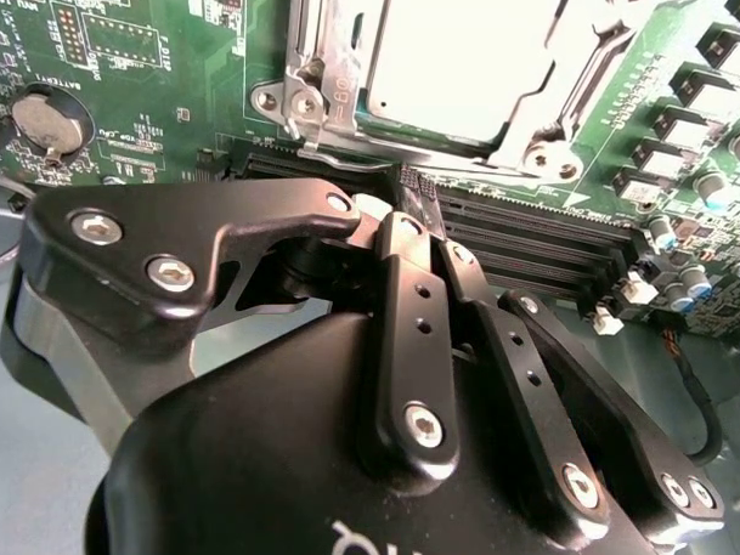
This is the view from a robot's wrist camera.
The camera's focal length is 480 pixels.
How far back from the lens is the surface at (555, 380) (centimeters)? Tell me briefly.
Depth: 11.5 centimeters.
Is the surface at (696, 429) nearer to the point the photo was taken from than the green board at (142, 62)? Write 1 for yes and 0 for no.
0
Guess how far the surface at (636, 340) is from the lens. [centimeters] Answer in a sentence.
That's 20.2 centimeters.
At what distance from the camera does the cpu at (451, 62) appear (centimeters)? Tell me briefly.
Roughly 12.2 centimeters from the viewpoint.
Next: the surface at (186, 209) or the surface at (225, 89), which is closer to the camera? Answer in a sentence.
That's the surface at (186, 209).
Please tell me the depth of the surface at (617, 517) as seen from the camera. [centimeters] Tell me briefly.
8.1 centimeters.
